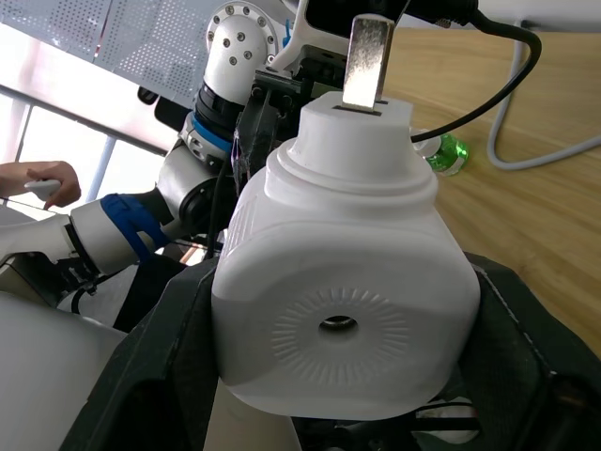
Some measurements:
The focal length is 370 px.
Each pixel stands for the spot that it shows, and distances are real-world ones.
Operator: Please determine how far apart point [495, 168] and point [392, 397] are.
Robot: 37.6cm
Operator: Check whether the distance from the camera to point [500, 136] is below 20cm.
Robot: no
Operator: Quick one: depth of point [272, 409]?
Robot: 9.3cm
Operator: Tell me if point [300, 259] is nearer to the camera than 5cm.
Robot: no
Operator: Point [495, 168] and point [392, 397]: which one is nearer to the camera?
Robot: point [392, 397]
